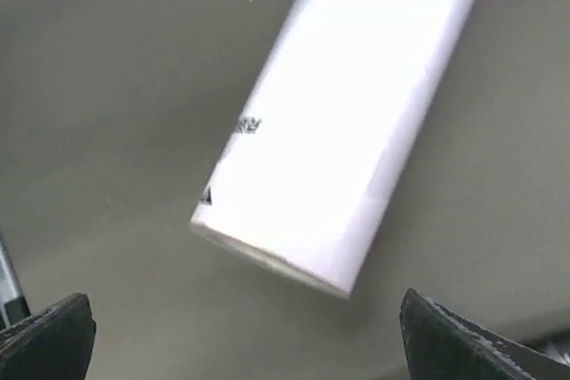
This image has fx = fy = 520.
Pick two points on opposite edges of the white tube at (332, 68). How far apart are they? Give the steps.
Actual size ≈ 6.0 cm
Opposite edges: (276, 45), (427, 108)
Size in the image = √((427 - 276)² + (108 - 45)²) = 164 px
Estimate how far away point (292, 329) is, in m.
0.22
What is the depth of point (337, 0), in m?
0.18
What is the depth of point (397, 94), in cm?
17.7
